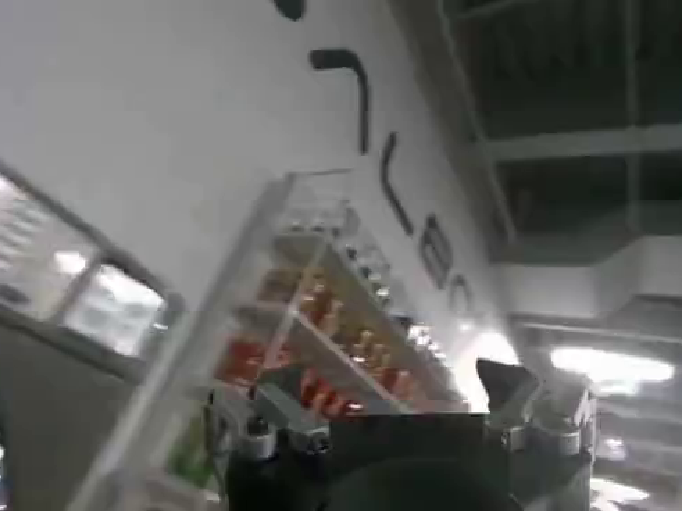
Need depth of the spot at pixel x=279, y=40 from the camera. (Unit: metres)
1.96
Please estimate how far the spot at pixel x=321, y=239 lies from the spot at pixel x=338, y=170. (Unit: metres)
0.77
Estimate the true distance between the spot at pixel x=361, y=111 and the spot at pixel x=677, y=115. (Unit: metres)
2.11
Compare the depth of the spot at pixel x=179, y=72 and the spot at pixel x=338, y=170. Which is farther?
spot at pixel x=338, y=170
